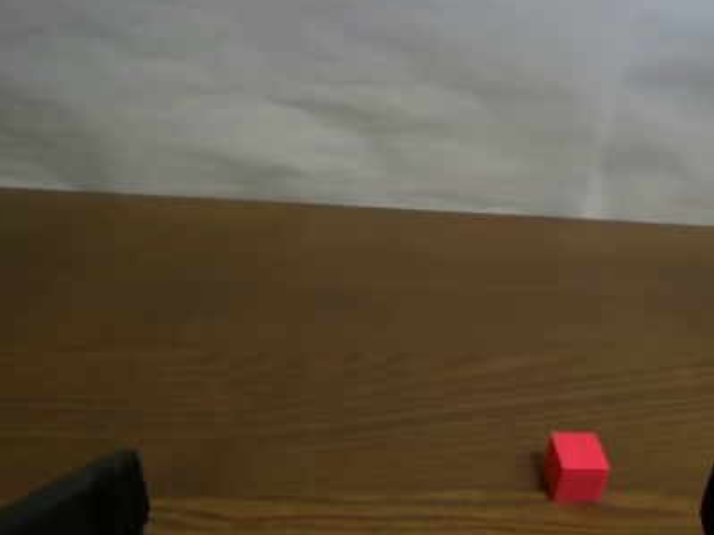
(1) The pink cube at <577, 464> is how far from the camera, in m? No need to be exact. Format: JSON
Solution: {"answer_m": 0.29}
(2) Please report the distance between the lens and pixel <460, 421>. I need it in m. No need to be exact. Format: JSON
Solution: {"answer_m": 0.36}
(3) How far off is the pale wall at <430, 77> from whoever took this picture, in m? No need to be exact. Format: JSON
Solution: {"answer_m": 0.59}
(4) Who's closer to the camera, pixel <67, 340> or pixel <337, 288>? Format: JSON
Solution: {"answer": "pixel <67, 340>"}
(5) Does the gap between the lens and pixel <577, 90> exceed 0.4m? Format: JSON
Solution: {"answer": true}
